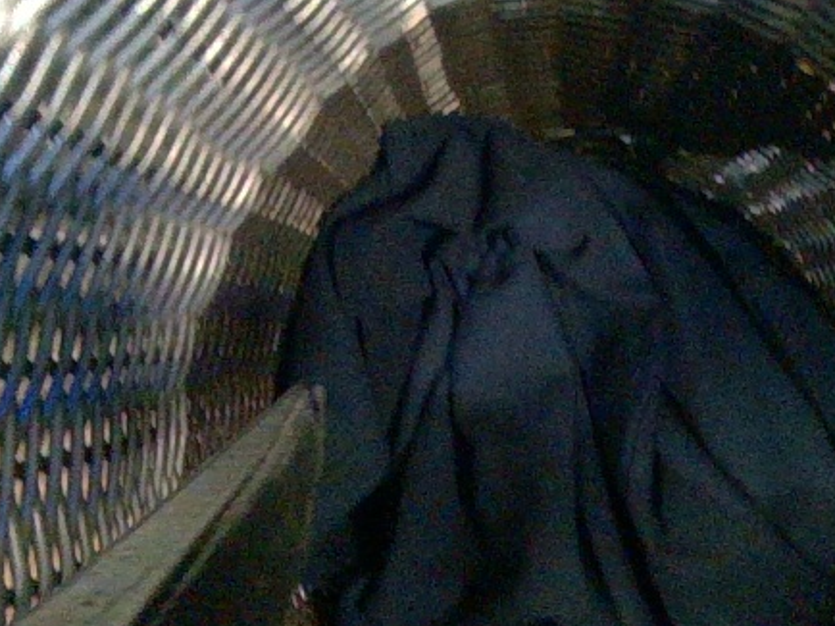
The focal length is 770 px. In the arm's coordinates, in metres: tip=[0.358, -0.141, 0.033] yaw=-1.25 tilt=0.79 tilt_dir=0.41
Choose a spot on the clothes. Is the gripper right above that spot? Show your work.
Clothes: at (572, 432)
Where the gripper would land: (581, 424)
Error right in the image: about -0.003 m
Error up in the image: about -0.003 m
Image right, in the arm's axes = (cos(yaw), sin(yaw)) = (cos(-1.25), sin(-1.25)) = (0.315, -0.949)
Image up, in the arm's axes = (-sin(yaw), cos(yaw)) = (0.949, 0.315)
Move = error right * image right + error up * image up = -0.003 * (0.315, -0.949) + (-0.003) * (0.949, 0.315) = (-0.004, 0.002) m
Target = tip + move = (0.358, -0.141) + (-0.004, 0.002) = (0.354, -0.139) m
Length of the move = sqrt((-0.004)^2 + 0.002^2) = 0.004 m
Lined up (within 0.02 m)? 0.004 < 0.02, so yes
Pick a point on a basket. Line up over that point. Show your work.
Basket: at (131, 47)
Where the gripper would land: (581, 424)
Error right in the image: about -0.128 m
Error up in the image: about 0.103 m
Image right, in the arm's axes = (cos(yaw), sin(yaw)) = (cos(-1.25), sin(-1.25)) = (0.315, -0.949)
Image up, in the arm's axes = (-sin(yaw), cos(yaw)) = (0.949, 0.315)
Move = error right * image right + error up * image up = -0.128 * (0.315, -0.949) + 0.103 * (0.949, 0.315) = (0.057, 0.154) m
Target = tip + move = (0.358, -0.141) + (0.057, 0.154) = (0.415, 0.013) m
Length of the move = sqrt(0.057^2 + 0.154^2) = 0.164 m
Already lined up (within 0.02 m)? 0.164 >= 0.02, so no
